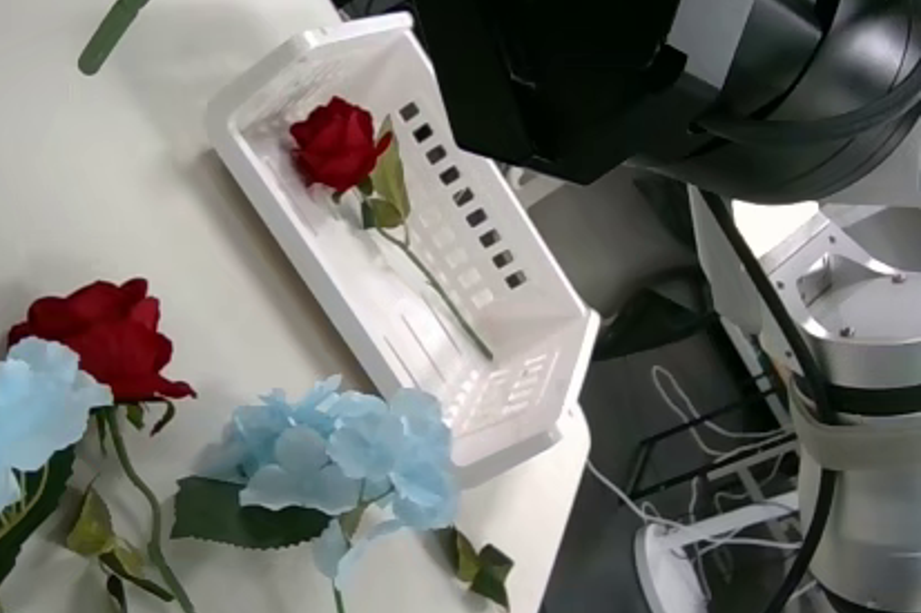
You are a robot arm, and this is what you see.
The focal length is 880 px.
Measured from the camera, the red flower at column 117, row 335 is 0.436 m away.
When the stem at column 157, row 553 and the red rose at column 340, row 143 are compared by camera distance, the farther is the red rose.
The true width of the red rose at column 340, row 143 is 0.077 m.
